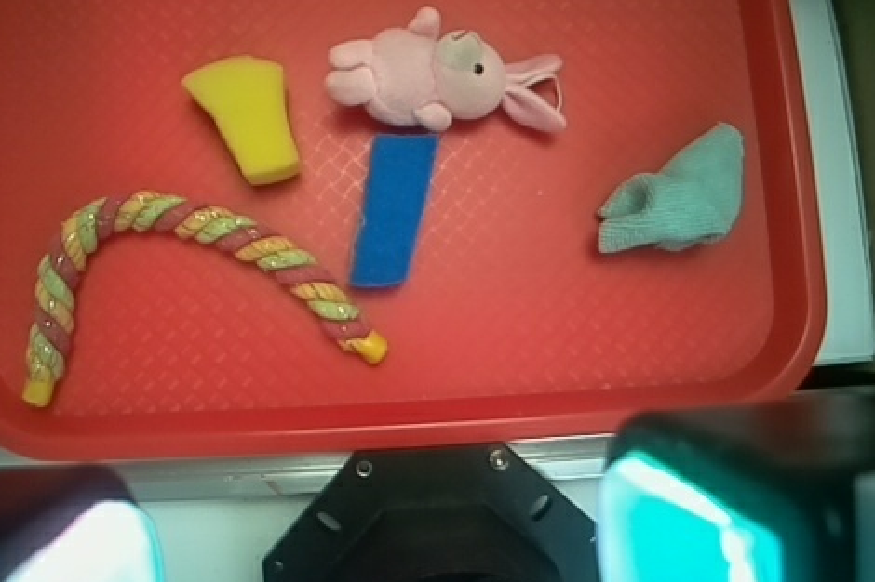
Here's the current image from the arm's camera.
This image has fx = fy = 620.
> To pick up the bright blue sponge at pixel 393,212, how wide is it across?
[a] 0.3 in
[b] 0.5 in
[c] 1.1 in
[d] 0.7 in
[c]
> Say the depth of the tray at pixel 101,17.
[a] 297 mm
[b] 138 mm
[a]
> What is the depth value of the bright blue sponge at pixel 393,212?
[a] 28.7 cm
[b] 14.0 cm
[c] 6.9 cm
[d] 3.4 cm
[a]
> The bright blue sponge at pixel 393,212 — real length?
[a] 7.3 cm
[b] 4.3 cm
[a]
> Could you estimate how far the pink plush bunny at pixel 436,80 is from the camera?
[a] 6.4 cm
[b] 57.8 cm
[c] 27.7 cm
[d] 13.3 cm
[c]
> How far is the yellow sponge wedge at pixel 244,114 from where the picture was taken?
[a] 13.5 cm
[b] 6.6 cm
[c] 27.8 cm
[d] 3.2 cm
[c]
